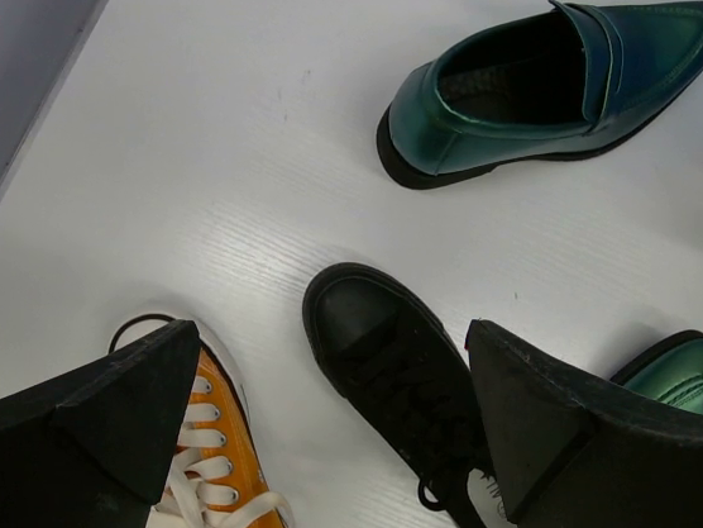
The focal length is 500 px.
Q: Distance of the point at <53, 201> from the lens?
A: 36.3 cm
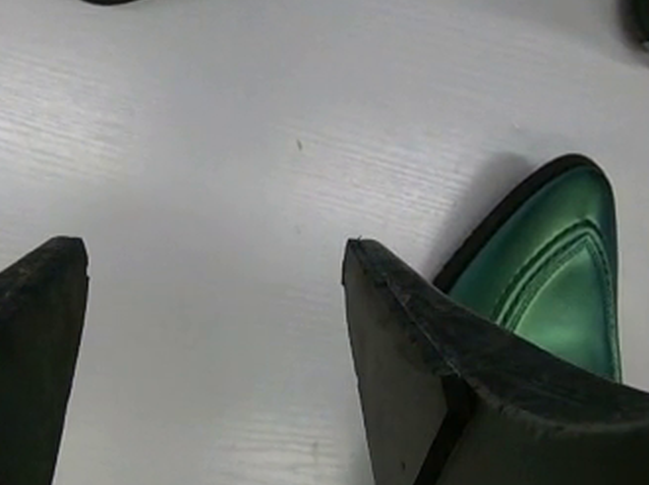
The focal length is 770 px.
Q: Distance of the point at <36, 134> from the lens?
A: 35.5 cm
